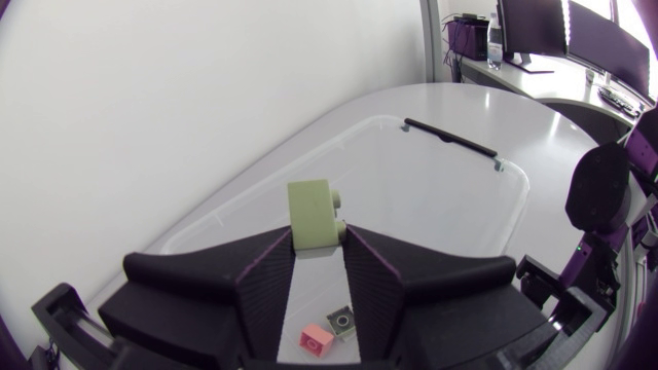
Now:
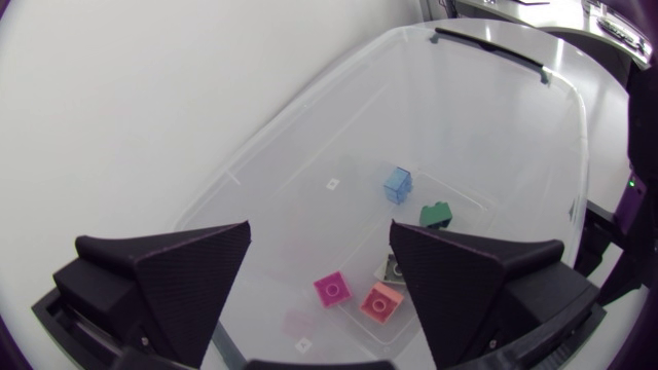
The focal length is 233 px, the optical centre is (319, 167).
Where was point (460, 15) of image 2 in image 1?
[463, 78]
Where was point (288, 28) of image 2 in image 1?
[294, 72]
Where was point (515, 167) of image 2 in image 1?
[480, 243]
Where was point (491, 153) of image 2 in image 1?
[459, 228]
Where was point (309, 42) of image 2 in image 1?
[312, 89]
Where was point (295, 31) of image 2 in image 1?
[300, 76]
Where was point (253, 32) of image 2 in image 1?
[260, 71]
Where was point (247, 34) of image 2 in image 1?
[254, 72]
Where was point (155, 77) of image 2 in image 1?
[162, 96]
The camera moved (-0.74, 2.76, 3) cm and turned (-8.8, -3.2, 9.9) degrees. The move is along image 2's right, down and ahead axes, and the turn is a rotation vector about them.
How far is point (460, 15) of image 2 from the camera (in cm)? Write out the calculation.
In image 1: (463, 78)
Lens distortion: too large to triangulate
Estimated depth ~ 92.9 cm
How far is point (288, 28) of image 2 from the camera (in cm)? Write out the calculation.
In image 1: (294, 72)
Lens distortion: too large to triangulate
Estimated depth ~ 53.1 cm
